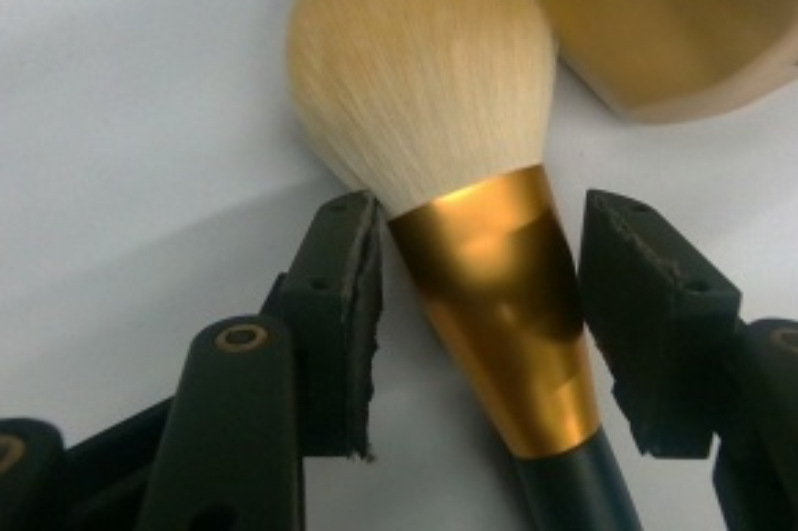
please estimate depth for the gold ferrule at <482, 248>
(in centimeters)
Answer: The camera is 8.6 centimeters from the gold ferrule at <482, 248>.
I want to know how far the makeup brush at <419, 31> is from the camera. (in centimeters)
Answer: That's 8.1 centimeters.
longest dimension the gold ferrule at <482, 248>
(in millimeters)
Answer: Somewhere around 41 millimeters.
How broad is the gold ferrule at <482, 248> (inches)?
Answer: Close to 0.8 inches.
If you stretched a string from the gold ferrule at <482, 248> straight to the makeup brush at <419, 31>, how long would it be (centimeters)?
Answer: It's about 3.2 centimeters.
